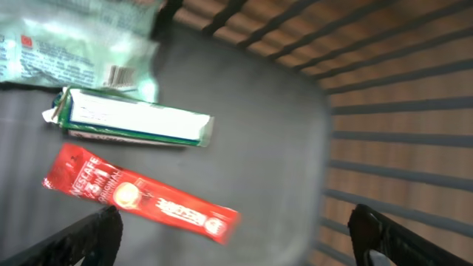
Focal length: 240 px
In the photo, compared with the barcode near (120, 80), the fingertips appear lower.
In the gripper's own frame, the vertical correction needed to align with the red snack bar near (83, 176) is 3.4cm down.
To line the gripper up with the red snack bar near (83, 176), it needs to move 11.4cm left.
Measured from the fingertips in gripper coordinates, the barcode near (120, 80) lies 7.9cm left, 3.3cm up and 9.1cm forward.
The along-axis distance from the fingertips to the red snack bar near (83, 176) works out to 7.3cm.
